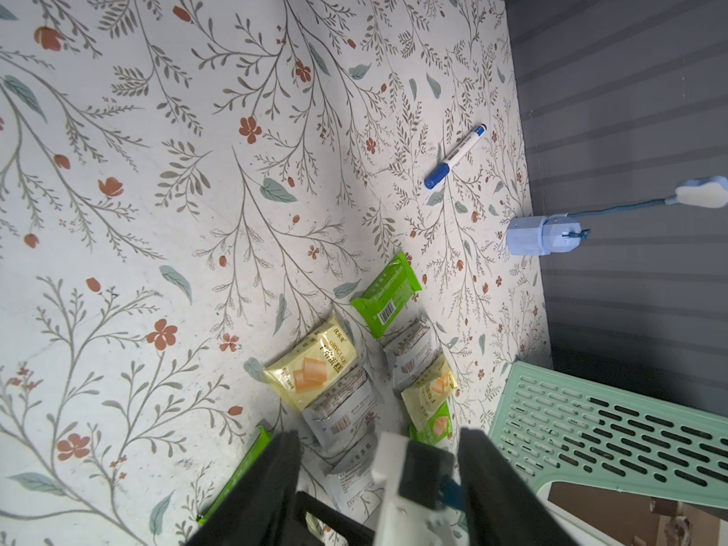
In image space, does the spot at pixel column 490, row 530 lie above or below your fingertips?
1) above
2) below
2
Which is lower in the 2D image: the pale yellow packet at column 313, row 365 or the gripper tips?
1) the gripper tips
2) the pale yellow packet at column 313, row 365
1
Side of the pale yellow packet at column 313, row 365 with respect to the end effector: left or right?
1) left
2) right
1
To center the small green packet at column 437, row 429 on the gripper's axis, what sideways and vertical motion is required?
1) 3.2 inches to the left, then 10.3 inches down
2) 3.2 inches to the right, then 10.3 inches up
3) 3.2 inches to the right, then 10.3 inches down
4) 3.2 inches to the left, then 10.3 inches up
3
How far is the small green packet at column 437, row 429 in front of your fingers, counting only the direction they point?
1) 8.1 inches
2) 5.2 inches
1
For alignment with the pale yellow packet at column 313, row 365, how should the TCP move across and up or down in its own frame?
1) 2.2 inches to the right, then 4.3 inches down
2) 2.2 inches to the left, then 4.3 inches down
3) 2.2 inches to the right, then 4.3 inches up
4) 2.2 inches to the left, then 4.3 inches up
2
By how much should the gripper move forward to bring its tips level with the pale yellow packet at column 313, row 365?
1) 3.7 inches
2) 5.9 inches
2
